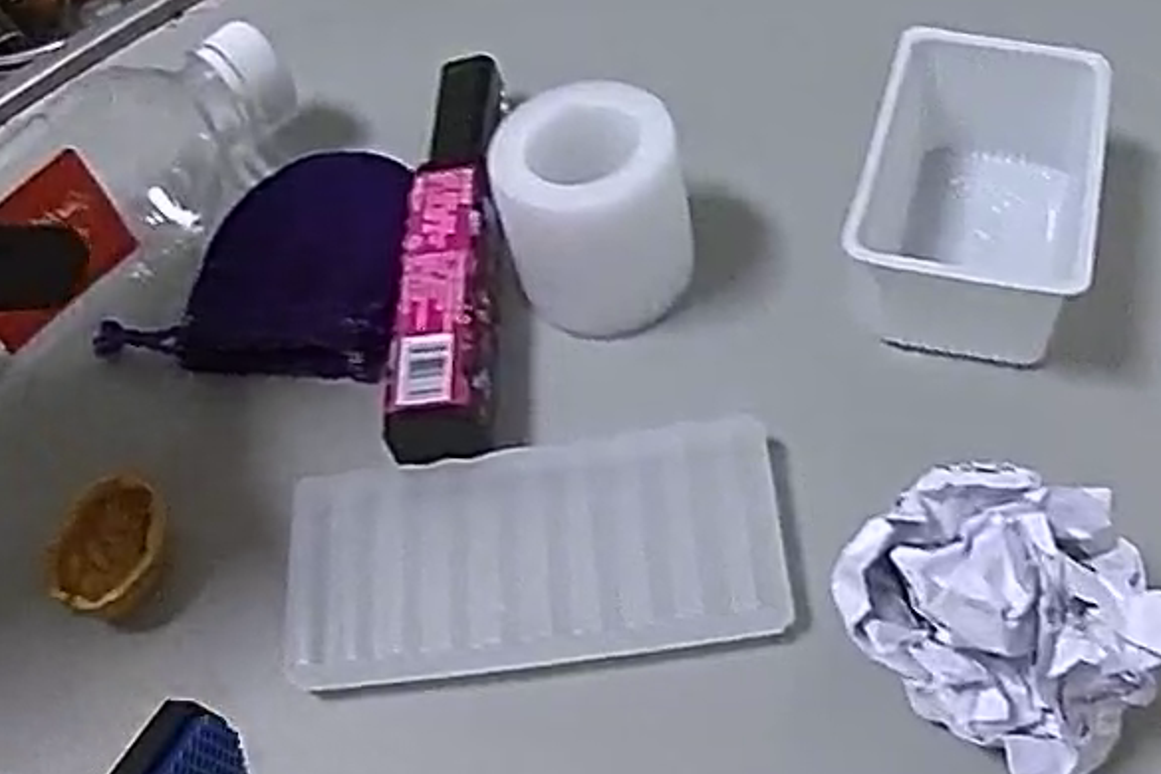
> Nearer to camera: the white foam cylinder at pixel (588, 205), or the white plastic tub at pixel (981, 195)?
The white foam cylinder.
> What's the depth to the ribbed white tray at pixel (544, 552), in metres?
0.251 m.
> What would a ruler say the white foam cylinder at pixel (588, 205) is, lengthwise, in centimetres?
6.1 cm.
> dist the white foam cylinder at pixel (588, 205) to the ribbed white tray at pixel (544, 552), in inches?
2.9 in.
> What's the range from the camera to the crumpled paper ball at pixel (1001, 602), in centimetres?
19.7 cm.
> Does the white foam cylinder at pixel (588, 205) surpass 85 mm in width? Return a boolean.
False
